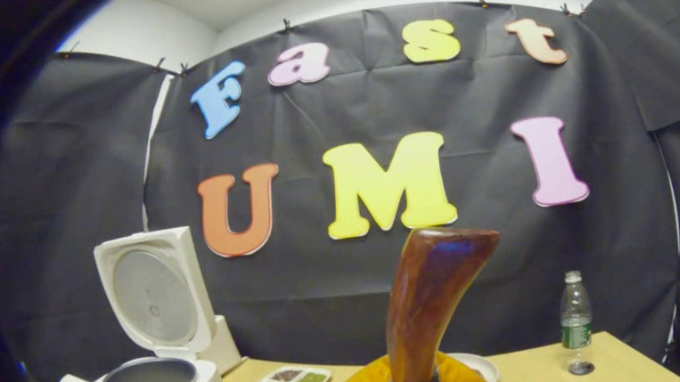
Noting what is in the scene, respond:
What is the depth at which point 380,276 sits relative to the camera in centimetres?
70.6

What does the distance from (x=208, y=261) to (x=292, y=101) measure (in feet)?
2.127

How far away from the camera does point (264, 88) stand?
0.966 meters

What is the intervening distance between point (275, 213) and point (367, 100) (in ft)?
1.576

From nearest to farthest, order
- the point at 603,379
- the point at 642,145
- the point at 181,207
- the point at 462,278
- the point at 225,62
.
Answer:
1. the point at 462,278
2. the point at 603,379
3. the point at 642,145
4. the point at 181,207
5. the point at 225,62

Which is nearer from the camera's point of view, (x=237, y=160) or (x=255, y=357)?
(x=255, y=357)

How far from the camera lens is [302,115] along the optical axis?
90.8 cm

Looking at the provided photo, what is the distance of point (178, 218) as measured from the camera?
36.45 inches

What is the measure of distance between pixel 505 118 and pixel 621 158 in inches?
15.67

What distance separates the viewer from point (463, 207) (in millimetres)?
689

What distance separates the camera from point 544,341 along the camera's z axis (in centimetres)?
51.3

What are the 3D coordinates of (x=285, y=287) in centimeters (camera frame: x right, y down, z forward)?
(-16.5, 29.8, 76.1)

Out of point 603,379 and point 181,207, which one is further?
point 181,207

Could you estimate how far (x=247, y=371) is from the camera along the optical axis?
1.943 feet

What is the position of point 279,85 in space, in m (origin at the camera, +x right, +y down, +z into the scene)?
(-0.238, -0.438, 0.956)

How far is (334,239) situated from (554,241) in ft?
1.961

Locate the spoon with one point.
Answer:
[426, 306]

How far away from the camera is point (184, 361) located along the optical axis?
359mm
